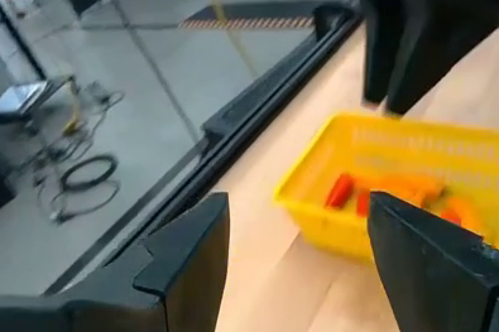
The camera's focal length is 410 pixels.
### What is the distance between the camera and the small red pepper @ (x=339, y=197)? Use cm.
About 33.6 cm

### Is the yellow basket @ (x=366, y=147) left or right of the robot hand?
Right

### Is the gripper currently to the right of the small red pepper @ (x=339, y=197), so that it must move left?
No

### how far do the fingers have to go forward to get to the yellow basket
Use cm.
About 23.3 cm

